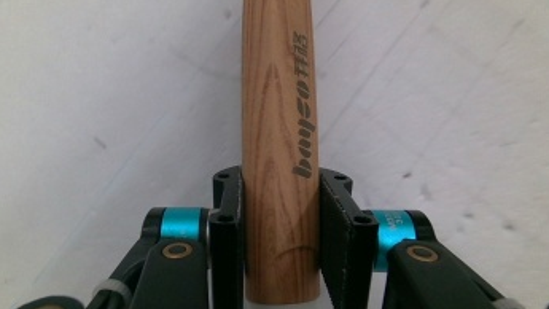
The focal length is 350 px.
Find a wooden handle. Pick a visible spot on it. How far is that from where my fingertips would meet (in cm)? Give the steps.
Where the fingertips would meet: pixel (278, 201), depth ≈ 11.2 cm
Wooden handle: pixel (279, 134), depth ≈ 8.8 cm
Ahead = object depth − fingertip depth = 8.8 − 11.2 = -2.4 cm
Right of the fingertips ≈ -0.2 cm
Down from the fingertips ≈ -1.8 cm
Distance = √(ahead² + right² + down²) = √((-2.4)² + (-0.2)² + (-1.8)²) = 3.0 cm
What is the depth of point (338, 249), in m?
0.079
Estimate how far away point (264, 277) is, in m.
0.087
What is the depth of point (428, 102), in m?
0.118
